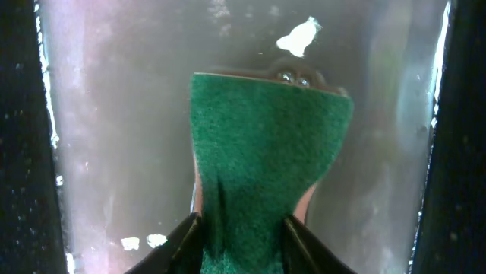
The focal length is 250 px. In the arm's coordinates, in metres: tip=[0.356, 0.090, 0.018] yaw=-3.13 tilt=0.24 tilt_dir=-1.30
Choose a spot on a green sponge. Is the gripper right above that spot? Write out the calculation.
Green sponge: pixel (269, 125)
Where the gripper would land: (240, 226)
Gap right in the picture ≈ 0.010 m
Gap up in the picture ≈ 0.040 m
Picture right, in the arm's axes = (cos(yaw), sin(yaw)) = (cos(-3.13), sin(-3.13)) = (-1.000, -0.012)
Picture up, in the arm's axes = (-sin(yaw), cos(yaw)) = (0.012, -1.000)
Move = gap right × picture right + gap up × picture up = 0.010 × (-1.000, -0.012) + 0.040 × (0.012, -1.000) = (-0.010, -0.040) m
New position = tip + move = (0.356, 0.090) + (-0.010, -0.040) = (0.346, 0.050) m
Distance to move = √((-0.010)² + (-0.040)²) = 0.041 m
Lined up (within 0.02 m)? 0.041 ≥ 0.02, so no
